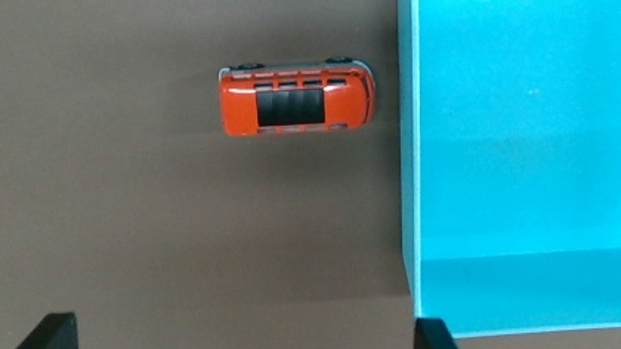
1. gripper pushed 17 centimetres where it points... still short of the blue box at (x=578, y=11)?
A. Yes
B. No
A
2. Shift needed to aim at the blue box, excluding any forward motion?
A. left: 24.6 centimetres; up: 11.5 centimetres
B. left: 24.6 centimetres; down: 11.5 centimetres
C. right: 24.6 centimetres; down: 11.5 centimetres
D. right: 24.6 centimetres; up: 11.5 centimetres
D
